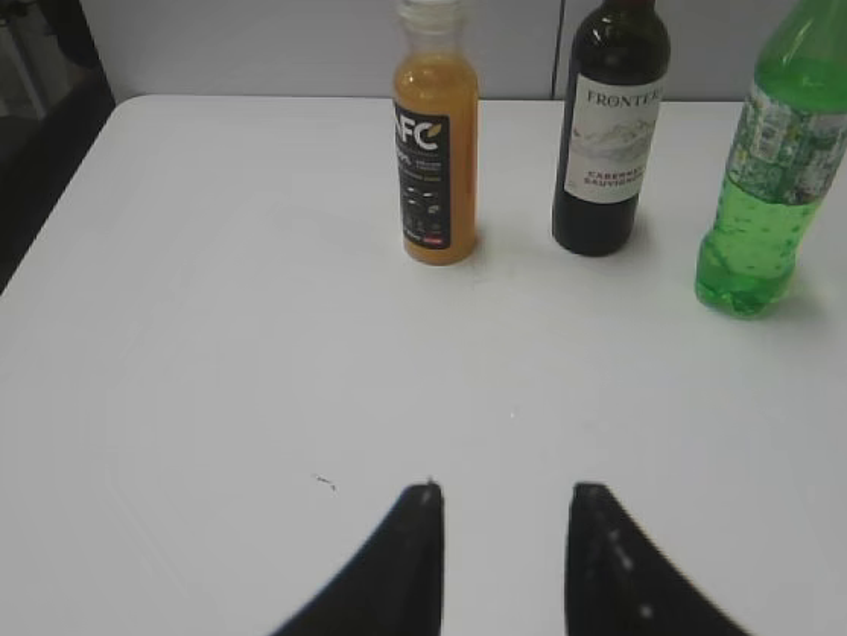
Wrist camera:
How far in front of the end effector tip, along its axis, is the wine bottle located at (x=619, y=50)? No need to be exact.
around 14 inches
Estimate the camera's range to the orange juice bottle located at (x=437, y=96). No need to be exact.
around 17 inches
to reach the wine bottle located at (x=619, y=50) do the jaws go right?
yep
